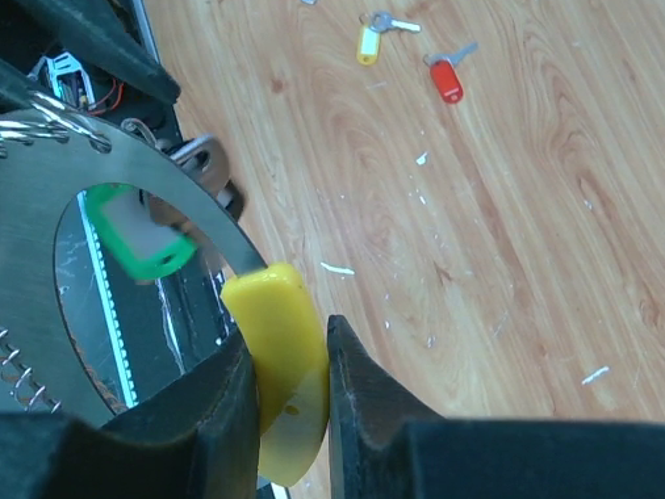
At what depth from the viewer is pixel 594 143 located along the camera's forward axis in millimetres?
494

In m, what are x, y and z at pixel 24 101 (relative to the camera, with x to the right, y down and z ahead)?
(-0.086, -0.041, 0.140)

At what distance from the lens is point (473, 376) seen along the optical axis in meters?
0.464

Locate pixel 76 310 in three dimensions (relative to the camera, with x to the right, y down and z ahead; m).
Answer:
(-0.267, 0.064, 0.523)

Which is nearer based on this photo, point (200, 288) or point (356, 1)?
point (200, 288)

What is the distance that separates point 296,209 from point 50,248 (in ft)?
1.339

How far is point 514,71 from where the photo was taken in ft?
1.701

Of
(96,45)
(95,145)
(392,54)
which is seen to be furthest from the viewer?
(392,54)

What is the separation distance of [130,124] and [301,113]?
187 mm

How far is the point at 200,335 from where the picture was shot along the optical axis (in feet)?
1.652

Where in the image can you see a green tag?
[141, 233]

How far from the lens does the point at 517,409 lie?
1.489ft

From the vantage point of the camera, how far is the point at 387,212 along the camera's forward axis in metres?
0.505

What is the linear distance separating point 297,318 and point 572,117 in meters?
0.489

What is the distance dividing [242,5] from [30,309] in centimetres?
53.8

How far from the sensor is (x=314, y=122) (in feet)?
1.754

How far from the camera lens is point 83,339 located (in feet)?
1.692

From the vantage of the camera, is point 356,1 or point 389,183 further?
point 356,1
